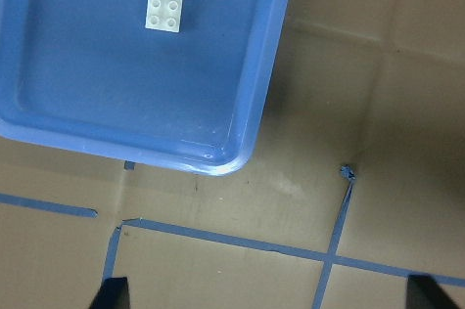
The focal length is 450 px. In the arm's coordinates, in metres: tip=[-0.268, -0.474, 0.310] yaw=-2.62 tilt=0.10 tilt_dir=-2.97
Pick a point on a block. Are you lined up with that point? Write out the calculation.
Block: at (163, 9)
Going straight down, the gripper lands at: (220, 130)
Gap right in the picture ≈ -0.051 m
Gap up in the picture ≈ 0.122 m
Picture right, in the arm's axes = (cos(yaw), sin(yaw)) = (cos(-2.62), sin(-2.62)) = (-0.867, -0.498)
Picture up, in the arm's axes = (-sin(yaw), cos(yaw)) = (0.498, -0.867)
Move = gap right × picture right + gap up × picture up = -0.051 × (-0.867, -0.498) + 0.122 × (0.498, -0.867) = (0.105, -0.080) m
Target = tip + move = (-0.268, -0.474) + (0.105, -0.080) = (-0.163, -0.554) m
Distance to move = √(0.105² + (-0.080)²) = 0.132 m
Lined up (within 0.02 m)? 0.132 ≥ 0.02, so no
